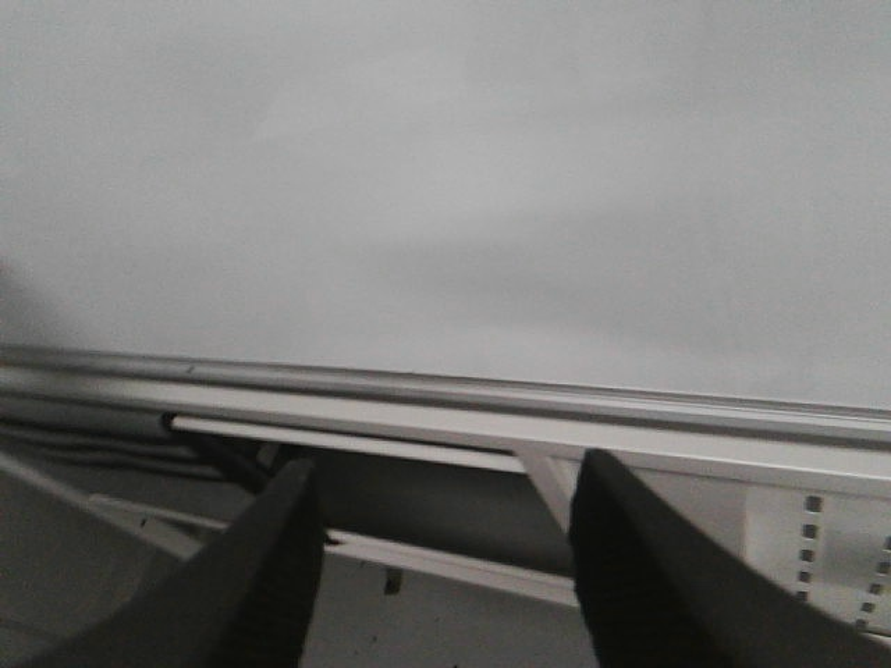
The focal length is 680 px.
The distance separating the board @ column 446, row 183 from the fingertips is 0.137 meters.
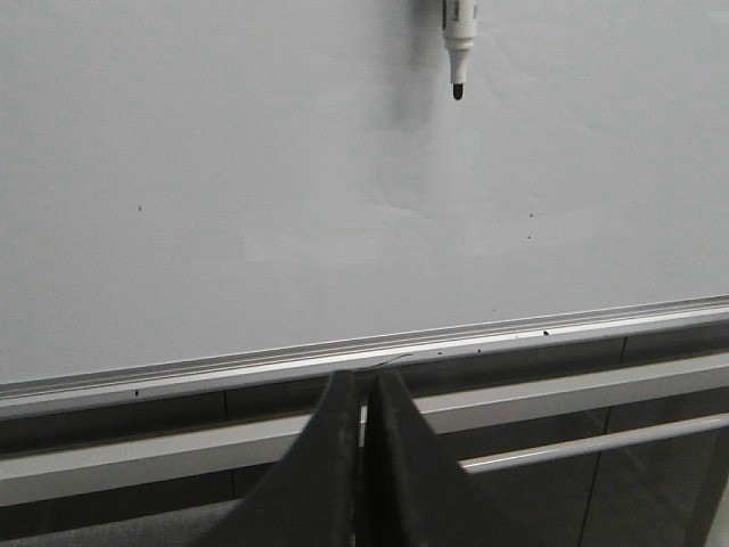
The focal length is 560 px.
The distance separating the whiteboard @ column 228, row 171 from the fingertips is 0.176 meters.
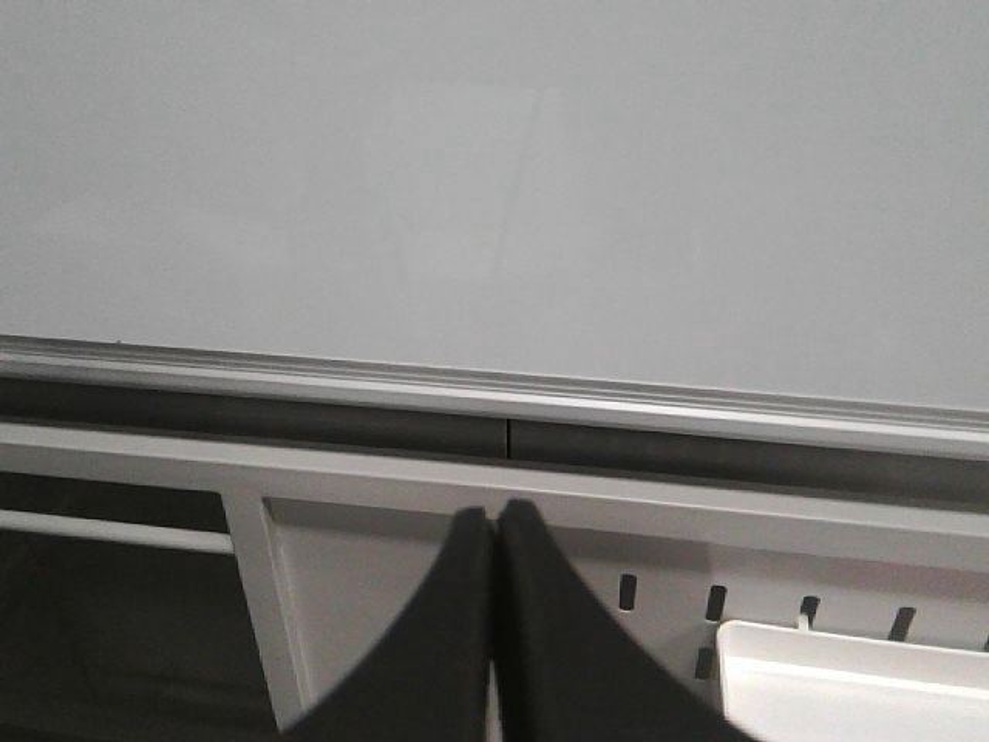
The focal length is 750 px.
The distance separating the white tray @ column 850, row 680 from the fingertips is 0.310 meters.
